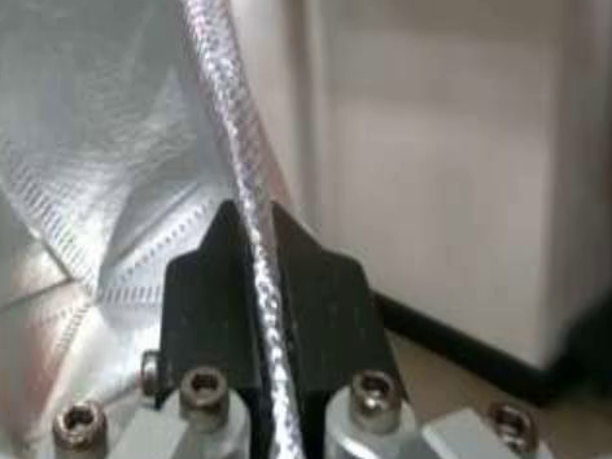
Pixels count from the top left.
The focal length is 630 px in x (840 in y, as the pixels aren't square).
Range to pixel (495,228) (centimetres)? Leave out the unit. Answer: 106.8
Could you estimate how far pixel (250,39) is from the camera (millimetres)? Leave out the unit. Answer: 1392
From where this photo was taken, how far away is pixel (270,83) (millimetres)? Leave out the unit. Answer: 1394
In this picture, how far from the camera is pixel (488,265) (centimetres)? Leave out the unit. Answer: 109.3
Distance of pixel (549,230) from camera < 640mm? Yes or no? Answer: no
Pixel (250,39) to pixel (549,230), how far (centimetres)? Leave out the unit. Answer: 69.1
